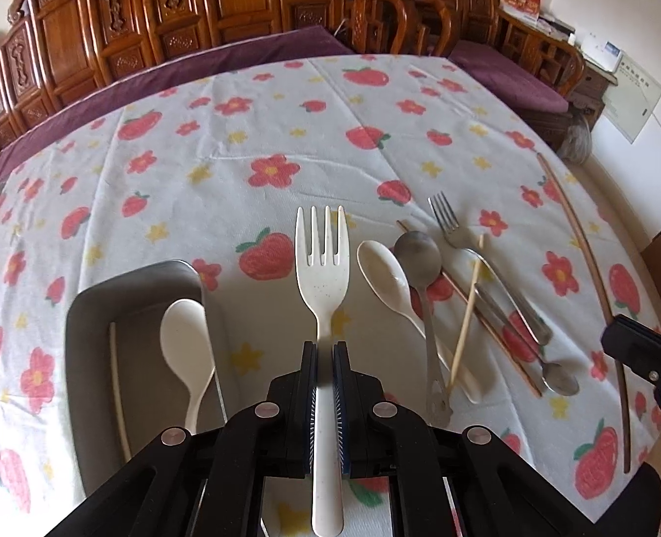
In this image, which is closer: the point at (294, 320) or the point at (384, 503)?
The point at (384, 503).

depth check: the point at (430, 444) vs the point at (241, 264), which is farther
The point at (241, 264).

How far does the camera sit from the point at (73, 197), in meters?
0.298 meters.

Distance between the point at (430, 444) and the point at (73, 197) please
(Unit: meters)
0.470 meters.

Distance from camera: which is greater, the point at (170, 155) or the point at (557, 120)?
The point at (557, 120).

